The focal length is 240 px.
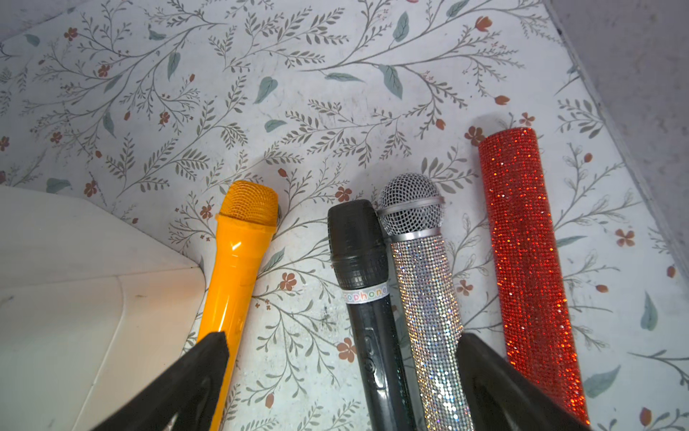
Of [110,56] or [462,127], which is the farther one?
[110,56]

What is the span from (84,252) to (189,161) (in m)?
0.117

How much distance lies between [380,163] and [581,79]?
0.616ft

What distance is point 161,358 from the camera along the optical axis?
19.9cm

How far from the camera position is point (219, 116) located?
254 millimetres

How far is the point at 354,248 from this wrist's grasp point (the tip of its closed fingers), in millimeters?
91

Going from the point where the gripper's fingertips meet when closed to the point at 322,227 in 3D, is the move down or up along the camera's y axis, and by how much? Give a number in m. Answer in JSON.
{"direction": "up", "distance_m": 0.037}

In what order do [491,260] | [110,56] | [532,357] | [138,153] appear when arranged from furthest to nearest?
[110,56] > [138,153] > [491,260] > [532,357]

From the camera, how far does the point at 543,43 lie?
0.721 ft

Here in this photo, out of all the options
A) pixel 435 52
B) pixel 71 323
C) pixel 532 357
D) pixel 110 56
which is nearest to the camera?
pixel 71 323

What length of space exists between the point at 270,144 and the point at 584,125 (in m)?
0.283

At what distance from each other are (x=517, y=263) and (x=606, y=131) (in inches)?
5.60

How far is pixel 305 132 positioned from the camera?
239 mm

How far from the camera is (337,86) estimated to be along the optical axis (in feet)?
0.791

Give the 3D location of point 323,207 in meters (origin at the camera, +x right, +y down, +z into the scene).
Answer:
(-0.017, -0.003, 0.226)

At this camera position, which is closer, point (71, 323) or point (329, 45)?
point (71, 323)

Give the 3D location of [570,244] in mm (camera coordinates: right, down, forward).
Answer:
(188, 25, 197)

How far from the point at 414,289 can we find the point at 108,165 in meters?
0.337

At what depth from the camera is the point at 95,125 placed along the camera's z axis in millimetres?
274

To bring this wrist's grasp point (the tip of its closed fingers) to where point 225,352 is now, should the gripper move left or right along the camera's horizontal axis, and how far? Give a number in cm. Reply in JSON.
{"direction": "left", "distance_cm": 4.8}

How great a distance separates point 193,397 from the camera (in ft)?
0.261

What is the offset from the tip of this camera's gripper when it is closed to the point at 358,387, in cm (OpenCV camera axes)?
(1.4, 8.8, 10.8)

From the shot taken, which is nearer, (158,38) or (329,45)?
(329,45)

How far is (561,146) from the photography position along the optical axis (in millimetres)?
207

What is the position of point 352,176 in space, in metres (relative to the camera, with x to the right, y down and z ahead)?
(0.010, -0.030, 0.227)

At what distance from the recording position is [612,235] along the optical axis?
19.3cm

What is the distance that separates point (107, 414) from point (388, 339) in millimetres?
205
